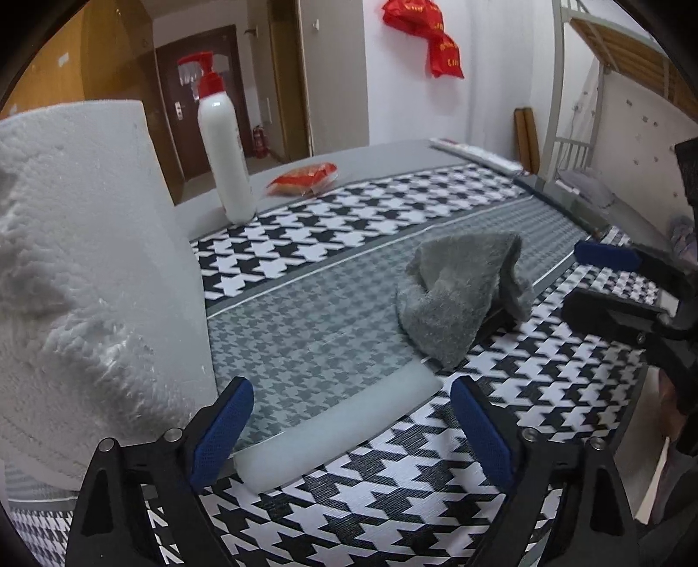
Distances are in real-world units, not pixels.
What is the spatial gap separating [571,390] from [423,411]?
0.332ft

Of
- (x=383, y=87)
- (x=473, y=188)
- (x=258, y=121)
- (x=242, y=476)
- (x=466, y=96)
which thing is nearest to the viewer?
(x=242, y=476)

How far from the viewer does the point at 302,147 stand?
2369 mm

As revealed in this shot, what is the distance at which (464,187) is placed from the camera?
12.13 inches

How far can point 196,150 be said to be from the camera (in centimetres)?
264.7

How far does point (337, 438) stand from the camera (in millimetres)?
119

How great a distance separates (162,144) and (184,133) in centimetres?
74.8

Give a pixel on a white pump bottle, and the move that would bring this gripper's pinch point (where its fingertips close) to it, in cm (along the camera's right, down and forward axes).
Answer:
(225, 148), offset (-12.0, -18.2, 7.4)

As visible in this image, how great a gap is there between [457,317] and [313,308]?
9.5 centimetres

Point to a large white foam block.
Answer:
(87, 284)

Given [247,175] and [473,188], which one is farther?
[473,188]

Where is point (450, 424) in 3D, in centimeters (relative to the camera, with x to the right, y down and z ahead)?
(5.0, 6.2, 12.0)

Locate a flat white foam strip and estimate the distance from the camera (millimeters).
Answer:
(340,428), 122 millimeters

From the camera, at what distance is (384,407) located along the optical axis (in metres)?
0.125

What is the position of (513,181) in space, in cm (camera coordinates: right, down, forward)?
(25.0, -18.7, 32.7)

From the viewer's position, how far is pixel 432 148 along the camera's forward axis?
444 millimetres

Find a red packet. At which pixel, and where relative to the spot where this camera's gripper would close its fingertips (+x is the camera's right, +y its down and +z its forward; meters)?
(306, 177), offset (-0.053, -0.185, 0.162)

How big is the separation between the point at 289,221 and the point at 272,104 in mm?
2907

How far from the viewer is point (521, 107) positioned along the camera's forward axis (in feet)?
4.553

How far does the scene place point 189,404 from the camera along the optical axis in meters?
0.091

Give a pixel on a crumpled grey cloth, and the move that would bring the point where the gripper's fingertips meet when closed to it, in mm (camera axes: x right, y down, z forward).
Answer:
[463,292], offset (52, -40, -14)

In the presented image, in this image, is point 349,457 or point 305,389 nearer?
point 349,457
